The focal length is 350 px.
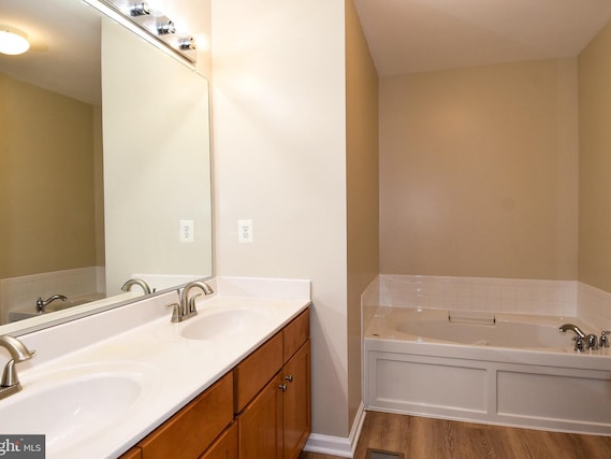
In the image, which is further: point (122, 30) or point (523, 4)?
point (523, 4)

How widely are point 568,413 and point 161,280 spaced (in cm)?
245

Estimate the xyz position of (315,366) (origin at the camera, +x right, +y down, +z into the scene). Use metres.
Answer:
(0.05, 0.74, 1.93)

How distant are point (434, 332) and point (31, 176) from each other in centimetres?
278

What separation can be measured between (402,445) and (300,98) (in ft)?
6.61

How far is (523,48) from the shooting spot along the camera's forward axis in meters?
2.68

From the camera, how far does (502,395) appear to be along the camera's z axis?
2.18 metres

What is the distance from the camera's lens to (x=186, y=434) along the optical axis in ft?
2.93

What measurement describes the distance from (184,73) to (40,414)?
62.7 inches

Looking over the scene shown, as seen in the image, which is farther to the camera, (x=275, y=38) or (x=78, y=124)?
(x=275, y=38)

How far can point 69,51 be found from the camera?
1.25 meters

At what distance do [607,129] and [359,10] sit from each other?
1.82 m

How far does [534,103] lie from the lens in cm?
285

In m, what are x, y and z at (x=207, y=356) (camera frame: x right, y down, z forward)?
(-0.31, 0.40, 1.14)

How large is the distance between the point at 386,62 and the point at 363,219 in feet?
4.77

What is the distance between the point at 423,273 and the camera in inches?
124

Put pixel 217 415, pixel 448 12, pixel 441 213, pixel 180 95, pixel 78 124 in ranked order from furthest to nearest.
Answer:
1. pixel 441 213
2. pixel 448 12
3. pixel 180 95
4. pixel 78 124
5. pixel 217 415

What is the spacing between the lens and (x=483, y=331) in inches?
111

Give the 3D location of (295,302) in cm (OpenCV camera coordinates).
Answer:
(-5, 38, 186)

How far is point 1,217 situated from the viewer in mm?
1029

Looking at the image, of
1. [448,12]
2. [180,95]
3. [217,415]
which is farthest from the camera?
[448,12]

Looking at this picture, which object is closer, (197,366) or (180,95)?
(197,366)

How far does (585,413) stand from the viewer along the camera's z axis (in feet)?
6.76
